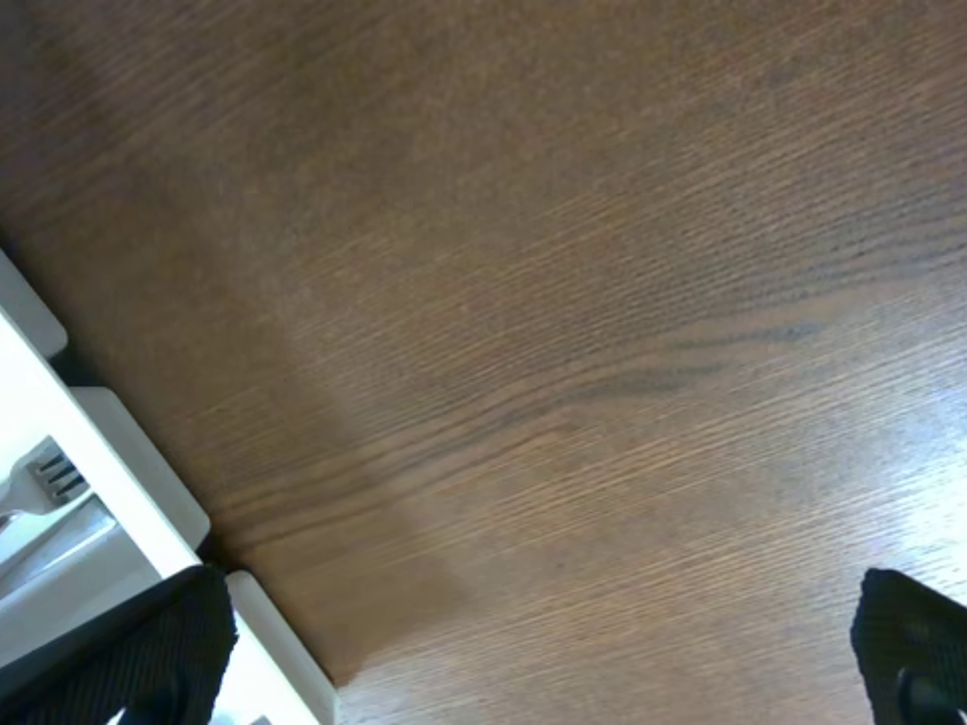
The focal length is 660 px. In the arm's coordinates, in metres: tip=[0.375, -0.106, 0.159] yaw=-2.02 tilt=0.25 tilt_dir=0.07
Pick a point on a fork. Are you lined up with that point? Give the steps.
Fork: pixel (47, 482)
Where the gripper would land: (592, 358)
Error right in the picture ≈ -0.248 m
Error up in the picture ≈ -0.064 m
Picture right, in the arm's axes = (cos(yaw), sin(yaw)) = (cos(-2.02), sin(-2.02)) = (-0.434, -0.901)
Picture up, in the arm's axes = (-sin(yaw), cos(yaw)) = (0.901, -0.434)
Move = error right * picture right + error up * picture up = -0.248 * (-0.434, -0.901) + (-0.064) * (0.901, -0.434) = (0.050, 0.251) m
New position = tip + move = (0.375, -0.106) + (0.050, 0.251) = (0.425, 0.145) m
Distance to move = sqrt(0.050^2 + 0.251^2) = 0.256 m
Lined up (within 0.02 m)? 0.256 >= 0.02, so no
